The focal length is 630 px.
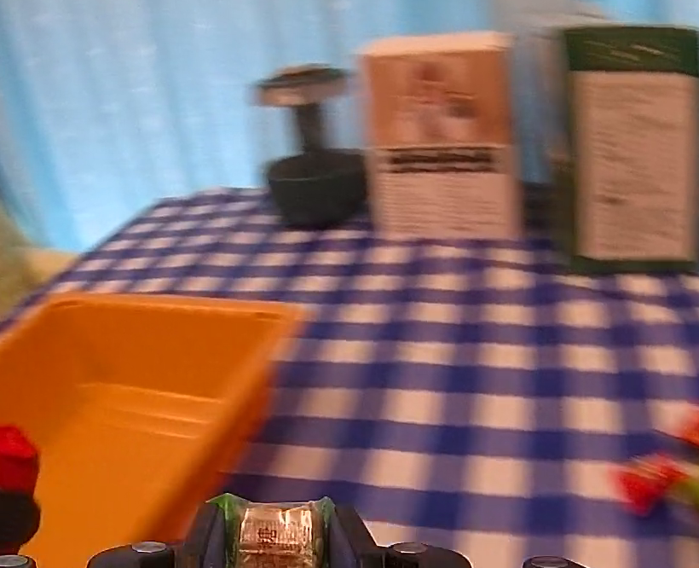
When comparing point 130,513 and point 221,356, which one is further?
point 221,356

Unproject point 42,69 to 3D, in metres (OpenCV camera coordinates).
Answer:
(-0.629, -0.474, 1.184)

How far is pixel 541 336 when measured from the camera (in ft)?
1.422

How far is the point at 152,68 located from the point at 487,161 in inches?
28.48

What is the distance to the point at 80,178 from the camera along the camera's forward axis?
130.8 centimetres

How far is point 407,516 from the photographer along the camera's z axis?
1.015ft

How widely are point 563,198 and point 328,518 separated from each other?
421mm

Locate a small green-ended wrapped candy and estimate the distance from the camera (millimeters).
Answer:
(276,541), 123 millimeters

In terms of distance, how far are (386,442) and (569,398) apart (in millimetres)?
117

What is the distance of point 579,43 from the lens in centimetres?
42.6

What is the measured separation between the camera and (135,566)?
0.269 ft

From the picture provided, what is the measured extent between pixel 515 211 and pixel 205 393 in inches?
12.94

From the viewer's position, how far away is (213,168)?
112.2cm

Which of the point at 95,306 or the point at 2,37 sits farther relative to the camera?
the point at 2,37

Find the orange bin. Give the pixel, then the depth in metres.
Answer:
[142,375], 0.436 metres

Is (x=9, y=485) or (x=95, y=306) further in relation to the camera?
(x=95, y=306)

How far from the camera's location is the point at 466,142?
56.1 centimetres

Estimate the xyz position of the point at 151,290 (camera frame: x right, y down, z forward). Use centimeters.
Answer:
(-18.8, 0.4, 58.8)

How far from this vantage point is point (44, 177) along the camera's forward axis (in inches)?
53.86
